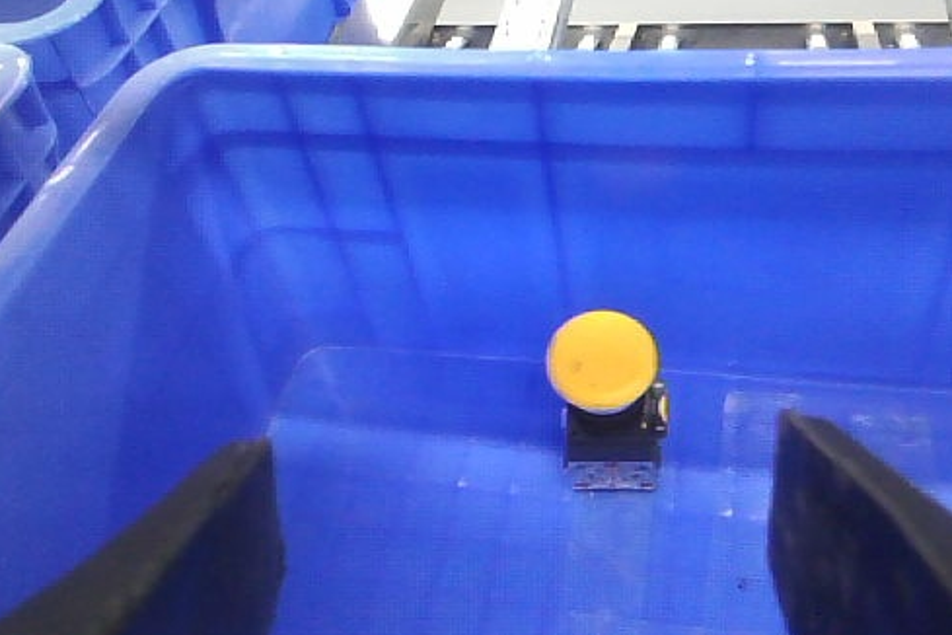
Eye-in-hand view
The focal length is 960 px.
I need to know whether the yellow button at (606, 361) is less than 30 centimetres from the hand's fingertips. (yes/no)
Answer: Yes
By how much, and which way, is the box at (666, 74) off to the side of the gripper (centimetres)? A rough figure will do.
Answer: About 5 centimetres to the right.
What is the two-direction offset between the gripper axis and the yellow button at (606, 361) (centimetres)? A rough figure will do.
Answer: It's 3 centimetres to the right and 8 centimetres down.
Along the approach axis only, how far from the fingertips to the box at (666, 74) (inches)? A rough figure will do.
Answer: Approx. 8 inches.
